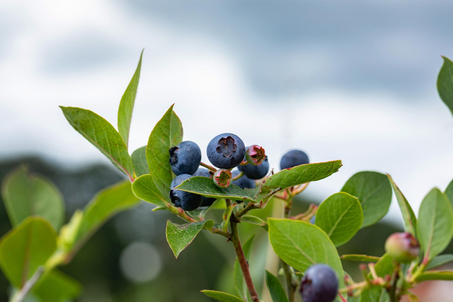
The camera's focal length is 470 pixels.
Which one is more distant from the lens: the unripe red berry seen at (403, 247) or the green leaf seen at (127, 104)? Reply in plain English.

Between the green leaf seen at (127, 104) and the unripe red berry seen at (403, 247), the one that lies farther from the camera is the green leaf.

Could you tell me how long the green leaf seen at (127, 104) is in the real world (meters)? Reply in plain English.

The actual length of the green leaf seen at (127, 104) is close to 0.045 metres.

Edge to edge, how wide is the unripe red berry seen at (403, 247) (meters)? Reply in plain English.

The unripe red berry seen at (403, 247) has a width of 0.012 metres.

the ripe blue blueberry seen at (226, 151) how wide
Answer in meters. Reply in plain English.

The real-world width of the ripe blue blueberry seen at (226, 151) is close to 0.016 metres.

depth from camera for the ripe blue blueberry seen at (226, 151)
Answer in meters. Reply in plain English.

The ripe blue blueberry seen at (226, 151) sits 0.199 metres from the camera.

